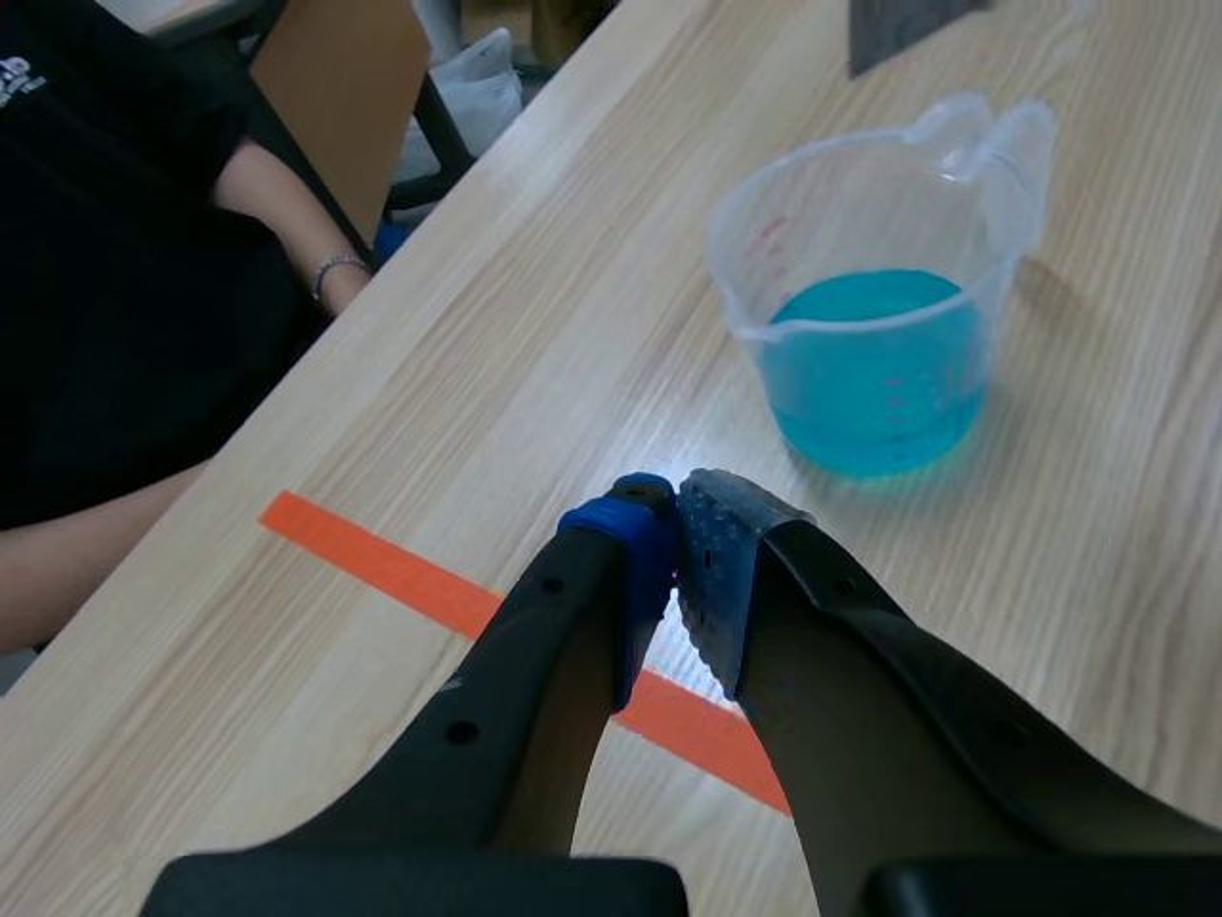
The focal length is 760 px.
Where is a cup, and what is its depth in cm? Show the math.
Pixel: (863, 256)
Endpoints: (861, 135), (963, 433)
Span in the image = √((963 - 861)² + (433 - 135)²) = 315 px
Real span ≈ 10.5 cm
Distance = focal length × real span / span in the image = 760 × 10.5 / 315 = 25.3 cm
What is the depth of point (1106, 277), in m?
0.289
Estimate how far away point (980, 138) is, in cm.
23.4
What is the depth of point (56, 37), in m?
0.528
